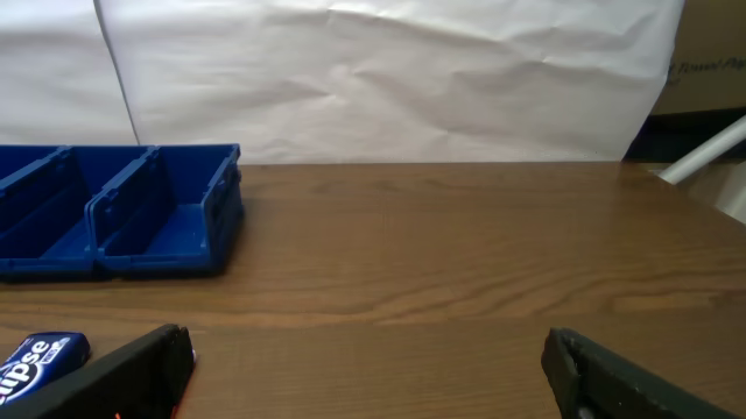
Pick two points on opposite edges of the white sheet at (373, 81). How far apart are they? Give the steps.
True size ≈ 80.0 cm
Edge pixels: (124, 81), (663, 81)
Size in pixels = 663 - 124 = 539 px
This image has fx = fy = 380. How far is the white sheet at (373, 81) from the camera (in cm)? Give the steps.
Distance from the camera = focal length * true size / size in pixels = 380 * 80.0 / 539 = 56.4 cm
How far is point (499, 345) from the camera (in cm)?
31.2
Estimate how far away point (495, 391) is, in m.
0.275
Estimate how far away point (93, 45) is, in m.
0.494
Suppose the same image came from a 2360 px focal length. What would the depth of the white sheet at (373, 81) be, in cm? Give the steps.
Distance from the camera = focal length * true size / size in pixels = 2360 * 80.0 / 539 = 350.3 cm
